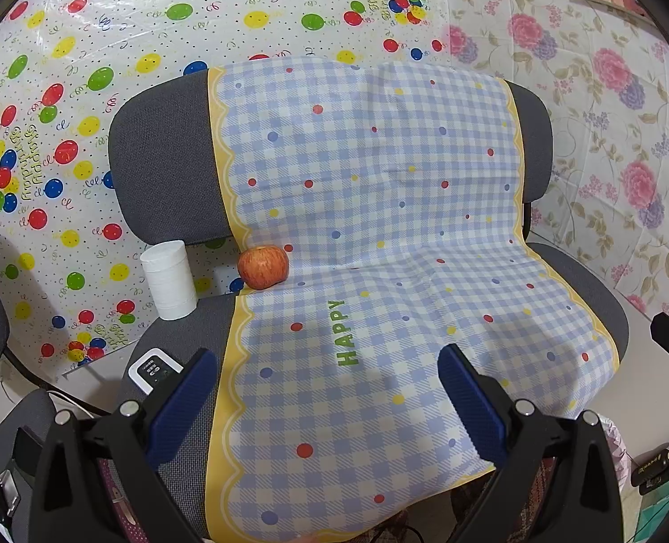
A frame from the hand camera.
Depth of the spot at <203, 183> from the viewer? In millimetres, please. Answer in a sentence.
Its depth is about 359 mm.
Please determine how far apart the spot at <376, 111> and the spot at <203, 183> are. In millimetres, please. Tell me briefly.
Best guess: 289 mm.
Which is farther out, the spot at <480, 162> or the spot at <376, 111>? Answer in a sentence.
I'd go with the spot at <480, 162>.
